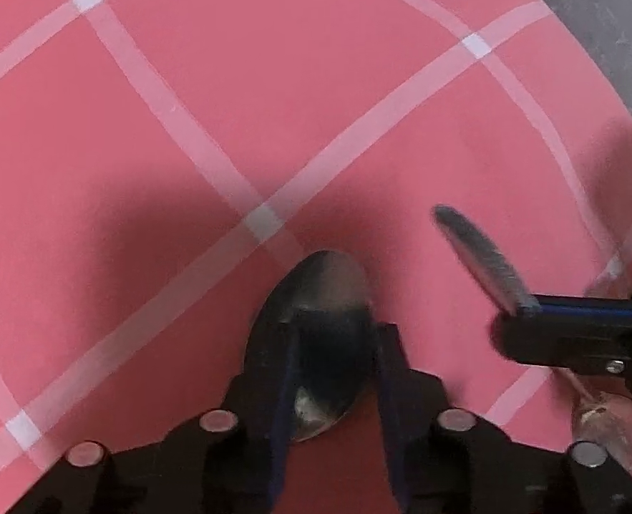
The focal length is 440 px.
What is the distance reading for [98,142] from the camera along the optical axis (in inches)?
4.83

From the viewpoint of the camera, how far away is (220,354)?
0.396 feet

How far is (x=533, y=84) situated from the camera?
155 millimetres

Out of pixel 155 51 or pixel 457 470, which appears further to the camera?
pixel 155 51

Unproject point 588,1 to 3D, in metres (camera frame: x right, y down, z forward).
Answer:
(0.352, -0.326, 0.419)

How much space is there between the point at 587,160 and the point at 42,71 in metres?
0.212

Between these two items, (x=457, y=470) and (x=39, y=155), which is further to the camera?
(x=39, y=155)

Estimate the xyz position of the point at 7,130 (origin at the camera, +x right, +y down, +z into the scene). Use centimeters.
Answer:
(-10.2, -3.9, 11.4)

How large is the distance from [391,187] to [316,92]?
40mm

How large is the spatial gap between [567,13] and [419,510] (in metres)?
0.625

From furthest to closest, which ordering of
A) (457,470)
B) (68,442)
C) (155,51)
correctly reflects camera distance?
(155,51), (68,442), (457,470)

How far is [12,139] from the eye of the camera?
0.115m

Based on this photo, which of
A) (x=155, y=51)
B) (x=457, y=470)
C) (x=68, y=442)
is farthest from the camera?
(x=155, y=51)

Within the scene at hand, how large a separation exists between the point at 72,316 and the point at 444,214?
0.387 feet

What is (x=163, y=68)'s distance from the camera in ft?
0.426

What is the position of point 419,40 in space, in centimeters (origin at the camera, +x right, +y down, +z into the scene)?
(3.8, -7.9, 14.5)

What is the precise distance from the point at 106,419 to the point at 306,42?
0.448 ft

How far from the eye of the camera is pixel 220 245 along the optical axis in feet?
0.413

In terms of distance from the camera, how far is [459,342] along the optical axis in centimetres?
13.2

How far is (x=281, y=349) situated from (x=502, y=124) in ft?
0.368

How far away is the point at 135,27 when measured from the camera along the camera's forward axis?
128mm

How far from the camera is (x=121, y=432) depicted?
11.2 cm
